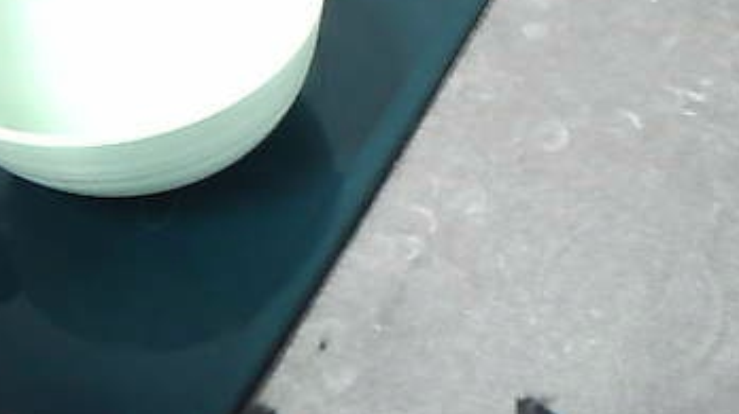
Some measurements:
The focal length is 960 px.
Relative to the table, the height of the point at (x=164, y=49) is 0.8 in.
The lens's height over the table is 10.3 in.
